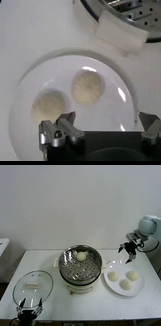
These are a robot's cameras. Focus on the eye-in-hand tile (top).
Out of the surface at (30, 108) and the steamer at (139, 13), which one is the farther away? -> the surface at (30, 108)
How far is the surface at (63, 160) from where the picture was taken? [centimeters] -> 13.1 cm
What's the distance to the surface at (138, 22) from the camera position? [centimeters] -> 32.4 cm
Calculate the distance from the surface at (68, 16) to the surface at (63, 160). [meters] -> 0.404 m
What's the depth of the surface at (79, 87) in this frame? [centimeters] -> 44.1 cm
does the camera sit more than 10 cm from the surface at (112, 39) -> yes
